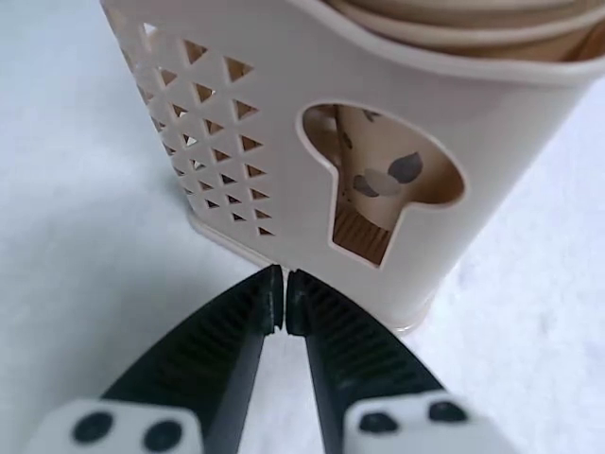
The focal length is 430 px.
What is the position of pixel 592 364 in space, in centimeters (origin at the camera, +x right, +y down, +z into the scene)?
(13.9, 6.8, 20.2)

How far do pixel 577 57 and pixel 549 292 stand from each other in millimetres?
167

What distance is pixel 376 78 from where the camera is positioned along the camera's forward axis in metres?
0.097

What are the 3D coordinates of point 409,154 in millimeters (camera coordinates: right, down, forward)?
(31, -18, 118)

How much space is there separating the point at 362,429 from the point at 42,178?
26.0cm

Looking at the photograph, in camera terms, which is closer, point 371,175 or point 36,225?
point 371,175

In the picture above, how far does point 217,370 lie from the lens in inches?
3.52

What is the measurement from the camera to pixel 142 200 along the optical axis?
254 mm

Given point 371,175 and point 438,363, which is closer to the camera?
point 371,175

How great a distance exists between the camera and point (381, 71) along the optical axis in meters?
0.094

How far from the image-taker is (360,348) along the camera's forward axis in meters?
0.098

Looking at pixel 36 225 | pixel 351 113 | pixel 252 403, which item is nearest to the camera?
pixel 351 113

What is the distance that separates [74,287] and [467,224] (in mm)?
197

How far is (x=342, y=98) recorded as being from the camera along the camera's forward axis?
0.107 metres

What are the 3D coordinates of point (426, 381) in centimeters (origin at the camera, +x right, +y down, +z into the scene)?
(2.6, 3.2, 8.6)

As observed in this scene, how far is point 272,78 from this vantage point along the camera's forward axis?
0.381ft

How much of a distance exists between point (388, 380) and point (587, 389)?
0.165m

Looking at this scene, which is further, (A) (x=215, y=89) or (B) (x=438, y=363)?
(B) (x=438, y=363)

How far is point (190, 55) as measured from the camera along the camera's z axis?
0.132 metres

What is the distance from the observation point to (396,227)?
5.52 inches

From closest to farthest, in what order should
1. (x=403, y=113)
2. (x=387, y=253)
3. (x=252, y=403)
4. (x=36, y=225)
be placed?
(x=403, y=113)
(x=387, y=253)
(x=252, y=403)
(x=36, y=225)

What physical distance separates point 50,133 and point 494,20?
28.4 cm

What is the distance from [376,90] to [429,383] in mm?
64
